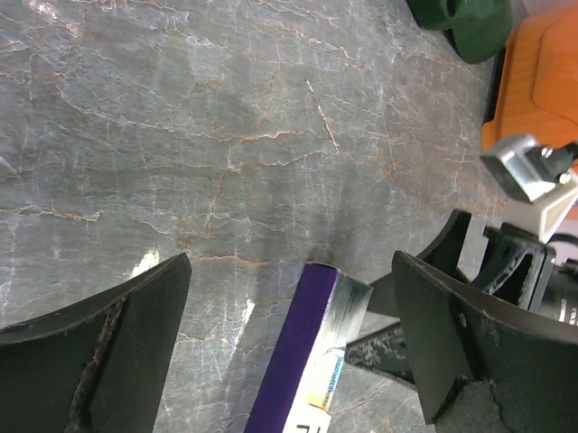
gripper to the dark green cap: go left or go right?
With the gripper as reference, the dark green cap sits to the right.

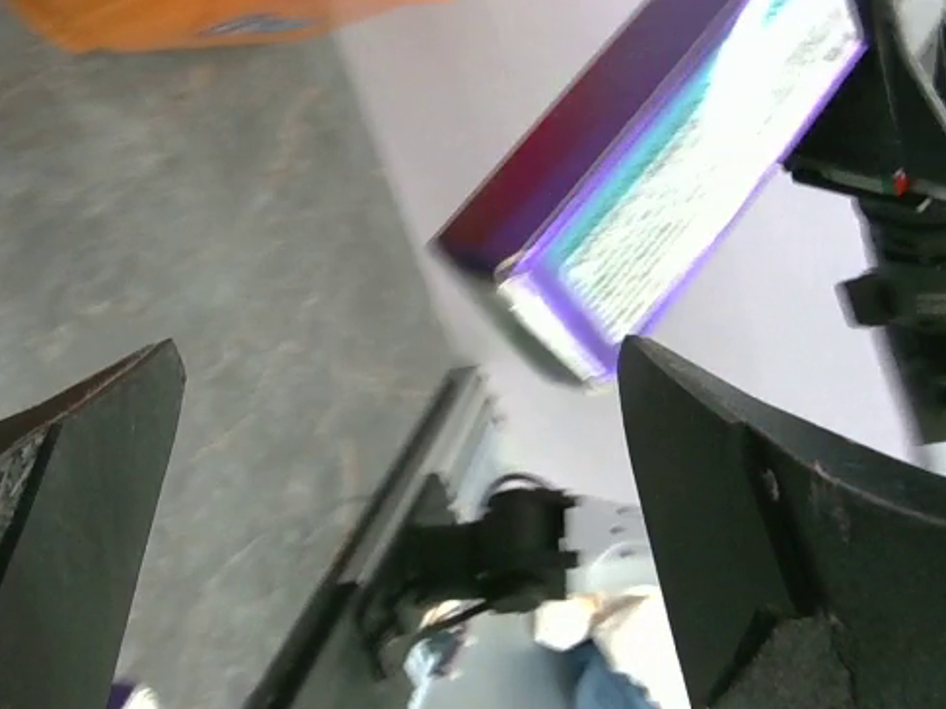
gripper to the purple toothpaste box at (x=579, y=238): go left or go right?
With the gripper as reference, the purple toothpaste box sits to the right.

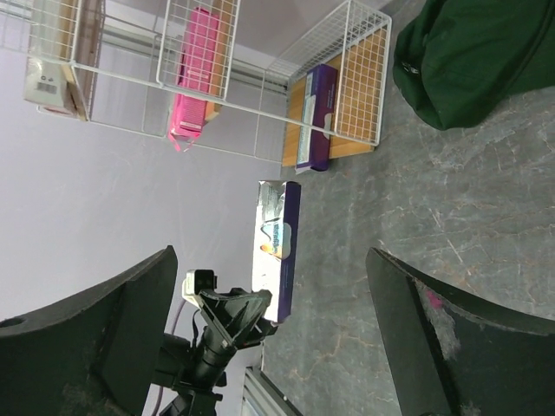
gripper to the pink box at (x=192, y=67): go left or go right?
With the gripper as reference, the pink box sits to the left.

